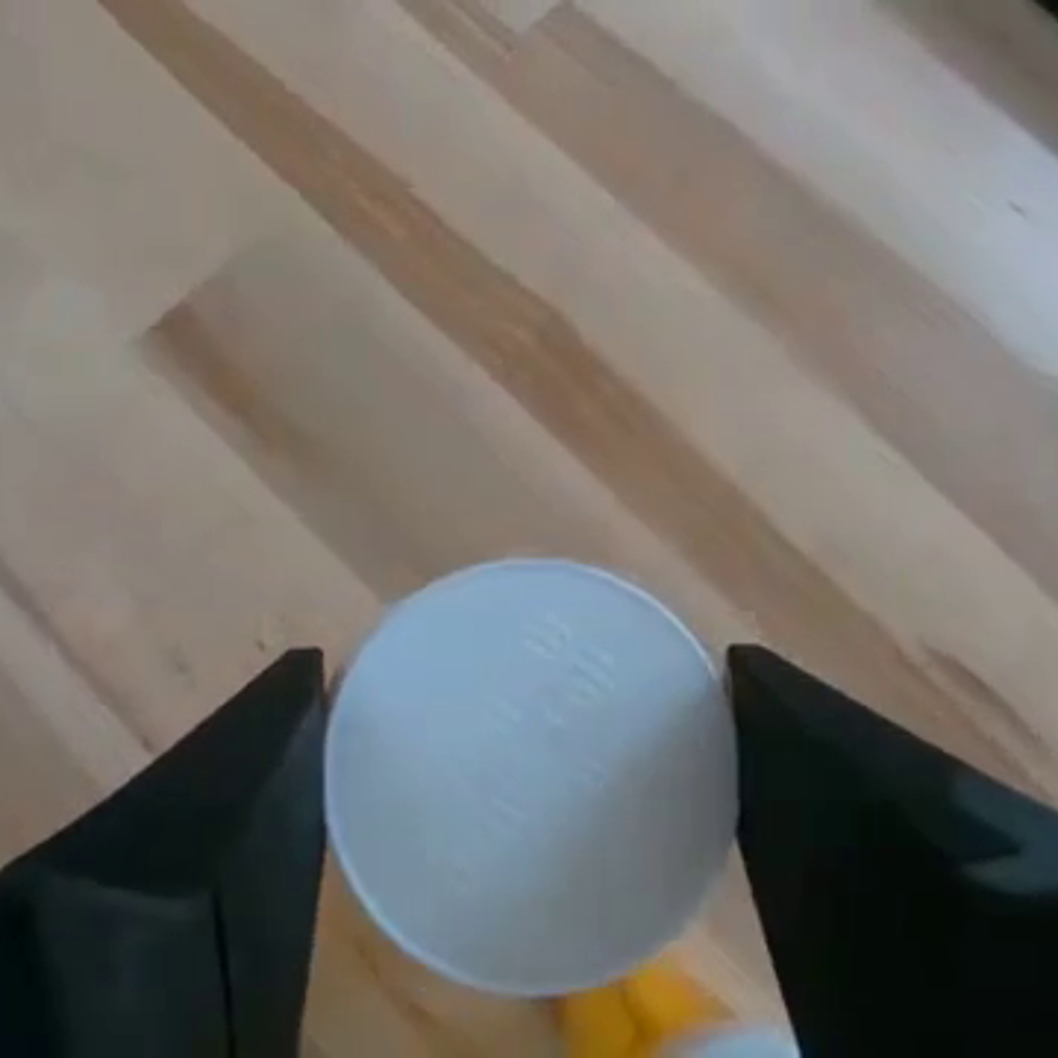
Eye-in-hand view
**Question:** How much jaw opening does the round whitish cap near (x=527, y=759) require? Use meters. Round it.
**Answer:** 0.04 meters

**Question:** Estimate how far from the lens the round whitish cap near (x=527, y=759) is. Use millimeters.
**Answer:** 94 millimeters

